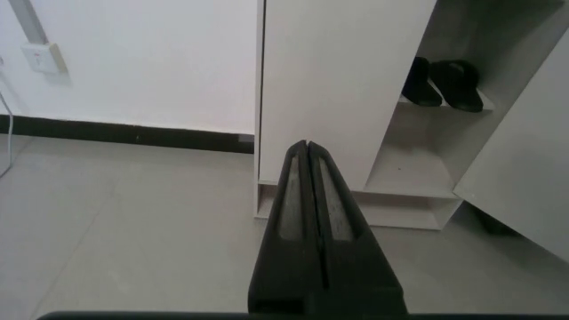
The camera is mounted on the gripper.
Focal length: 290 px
Operator: How far away from the viewer does the cabinet near [338, 80] sit? Give it in millimeters.
Robot: 476
Operator: How far away from the viewer does the point at [174, 260] sit? Give it in millimeters.
Robot: 645
Operator: How far away from the viewer does the point at [324, 53] sit? Give it in millimeters.
Robot: 446
Operator: How far away from the viewer does the point at [74, 156] sit? Give it in millimeters.
Robot: 851
Operator: How far away from the viewer does the point at [68, 140] sit? Give it in millimeters.
Robot: 887
